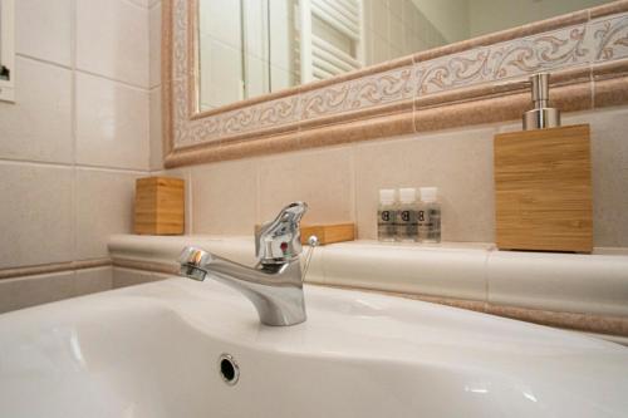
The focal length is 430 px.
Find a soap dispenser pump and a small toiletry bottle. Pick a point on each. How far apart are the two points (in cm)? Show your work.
Soap dispenser pump: at (540, 106), depth ≈ 45.6 cm
Small toiletry bottle: at (428, 216), depth ≈ 54.4 cm
Offset in the image plane ≈ 15.1 cm
Depth offset = 54.4 − 45.6 = 8.8 cm
Straight-line distance = √(offset in the image plane² + depth offset²) = √(15.1² + 8.8²) = 17.5 cm
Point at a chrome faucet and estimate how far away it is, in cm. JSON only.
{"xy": [268, 271], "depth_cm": 42.8}
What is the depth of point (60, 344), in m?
0.448
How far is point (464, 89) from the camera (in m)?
0.556
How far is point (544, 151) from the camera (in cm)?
43.8
